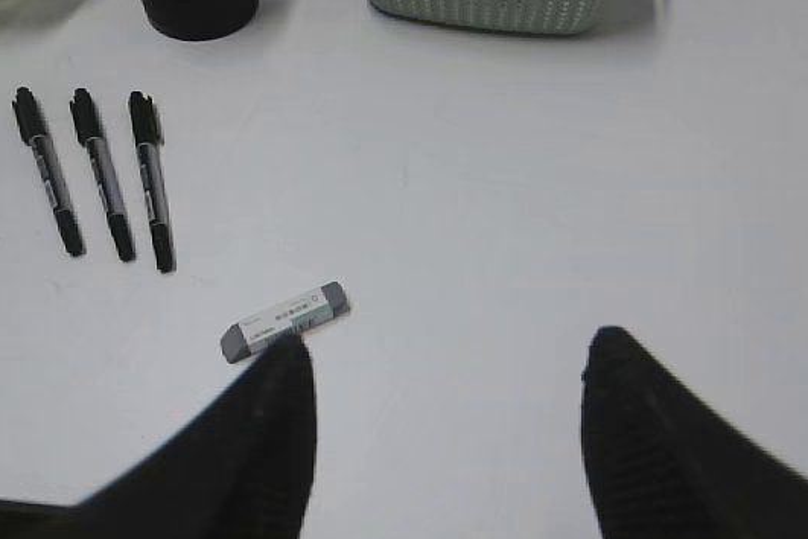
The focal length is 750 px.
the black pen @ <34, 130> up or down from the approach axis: down
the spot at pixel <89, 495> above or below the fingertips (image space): below
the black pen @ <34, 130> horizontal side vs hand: left
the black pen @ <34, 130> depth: 43.7 centimetres
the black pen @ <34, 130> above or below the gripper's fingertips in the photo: above
